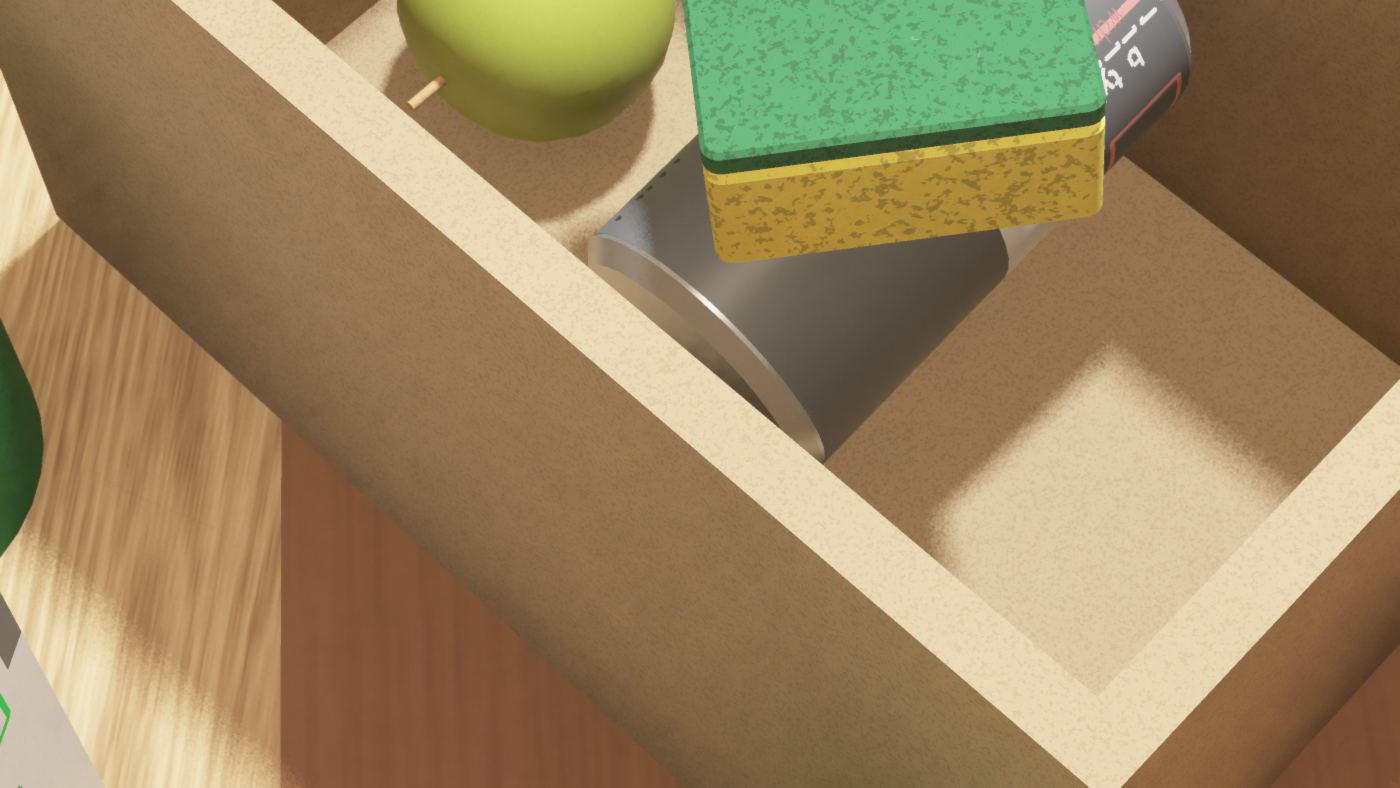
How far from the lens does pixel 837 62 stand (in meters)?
0.526

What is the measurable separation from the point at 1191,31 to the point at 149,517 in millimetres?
259

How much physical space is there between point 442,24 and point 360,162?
0.526 ft

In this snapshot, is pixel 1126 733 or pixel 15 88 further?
pixel 15 88

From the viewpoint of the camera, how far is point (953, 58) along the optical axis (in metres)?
0.524

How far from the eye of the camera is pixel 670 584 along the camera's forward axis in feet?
1.760

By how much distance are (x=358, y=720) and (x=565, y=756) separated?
46 millimetres

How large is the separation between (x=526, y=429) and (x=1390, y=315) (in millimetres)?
228

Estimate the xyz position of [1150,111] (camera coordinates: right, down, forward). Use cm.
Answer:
(9.3, -5.8, 60.1)

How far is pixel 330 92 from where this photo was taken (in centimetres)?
50.8

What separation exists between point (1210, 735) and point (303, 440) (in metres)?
0.253

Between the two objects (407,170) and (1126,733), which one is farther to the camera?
(407,170)

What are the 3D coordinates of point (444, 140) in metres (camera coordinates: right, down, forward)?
(-0.062, -0.061, 0.701)

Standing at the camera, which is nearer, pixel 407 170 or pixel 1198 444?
pixel 407 170

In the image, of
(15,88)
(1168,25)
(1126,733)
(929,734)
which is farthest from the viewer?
(15,88)

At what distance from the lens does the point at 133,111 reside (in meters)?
0.584

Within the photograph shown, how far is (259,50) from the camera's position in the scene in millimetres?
512

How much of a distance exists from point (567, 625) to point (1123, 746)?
0.182m

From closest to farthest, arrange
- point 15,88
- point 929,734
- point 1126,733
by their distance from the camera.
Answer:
point 1126,733 → point 929,734 → point 15,88

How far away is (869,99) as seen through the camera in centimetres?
52.1

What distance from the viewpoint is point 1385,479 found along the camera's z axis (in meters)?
0.474

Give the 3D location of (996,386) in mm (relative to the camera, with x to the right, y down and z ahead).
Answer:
(68, -2, 670)

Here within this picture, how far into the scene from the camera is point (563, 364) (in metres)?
0.496
